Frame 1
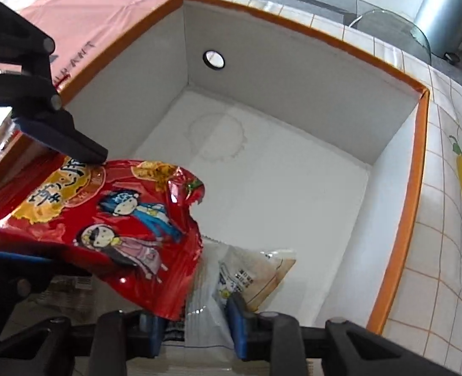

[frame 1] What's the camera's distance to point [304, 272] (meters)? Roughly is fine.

0.25 m

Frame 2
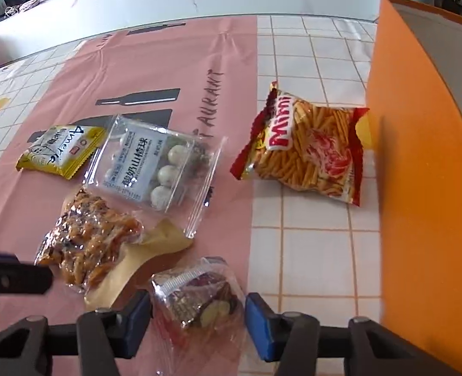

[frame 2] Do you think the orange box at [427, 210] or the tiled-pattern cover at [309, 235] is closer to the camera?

the orange box

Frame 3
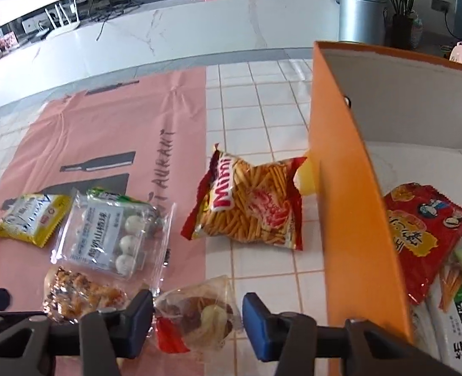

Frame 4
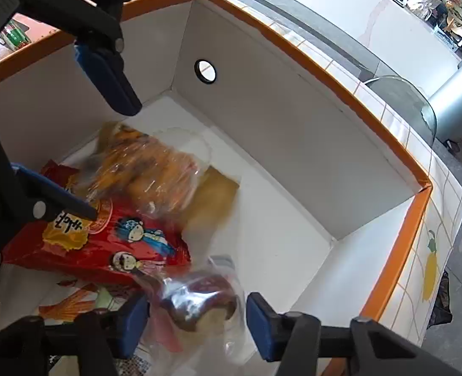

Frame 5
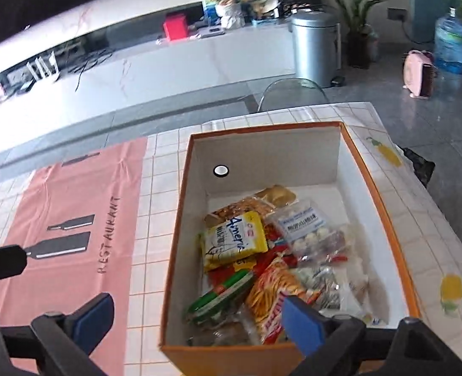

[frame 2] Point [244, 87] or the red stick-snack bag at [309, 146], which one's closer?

the red stick-snack bag at [309, 146]

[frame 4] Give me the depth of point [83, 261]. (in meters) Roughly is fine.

0.17 m

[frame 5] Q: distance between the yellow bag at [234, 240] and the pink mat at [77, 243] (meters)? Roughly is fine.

0.28 m

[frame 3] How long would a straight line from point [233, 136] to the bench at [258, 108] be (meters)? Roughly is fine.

0.07 m

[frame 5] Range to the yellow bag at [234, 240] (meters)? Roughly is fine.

0.38 m

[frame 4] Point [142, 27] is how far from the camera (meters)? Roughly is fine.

0.19 m

